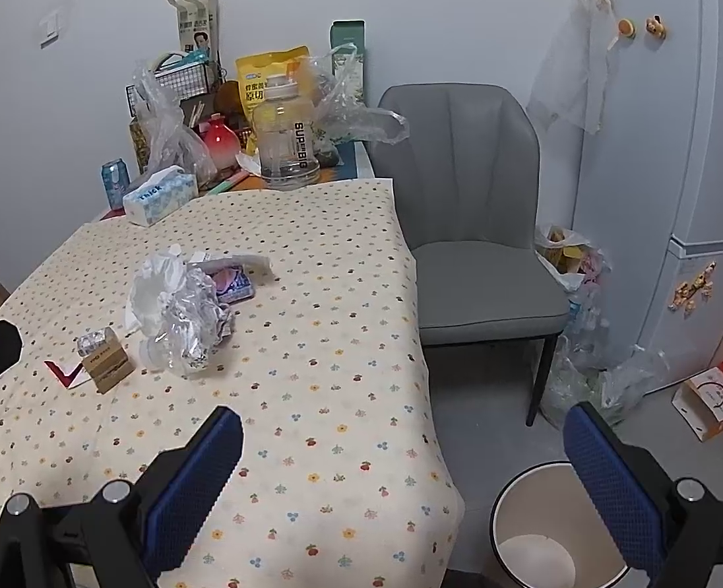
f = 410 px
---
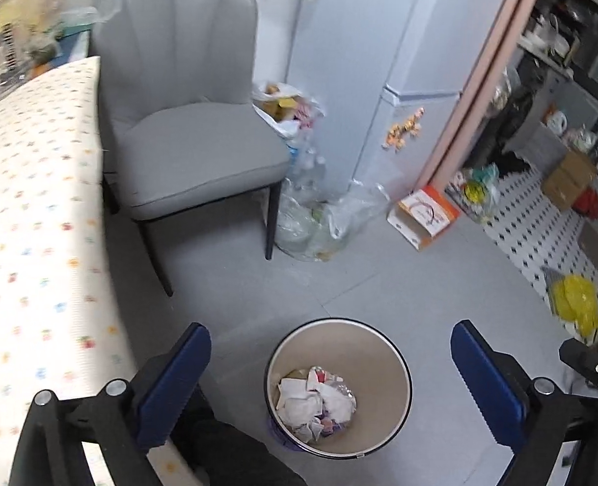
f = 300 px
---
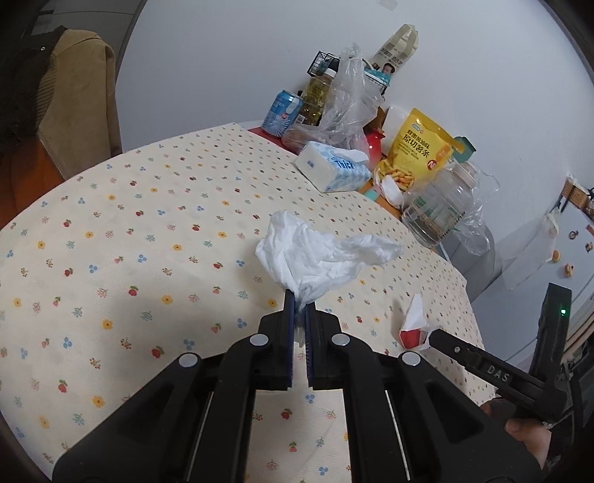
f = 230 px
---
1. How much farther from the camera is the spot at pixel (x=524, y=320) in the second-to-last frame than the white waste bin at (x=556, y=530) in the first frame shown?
424 millimeters
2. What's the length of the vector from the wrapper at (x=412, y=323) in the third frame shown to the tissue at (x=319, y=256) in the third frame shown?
Roughly 159 millimeters
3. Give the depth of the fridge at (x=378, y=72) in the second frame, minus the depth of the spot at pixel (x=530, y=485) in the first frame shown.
193 millimeters
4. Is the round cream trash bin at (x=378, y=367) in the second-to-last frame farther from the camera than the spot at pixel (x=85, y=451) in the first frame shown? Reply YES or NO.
YES
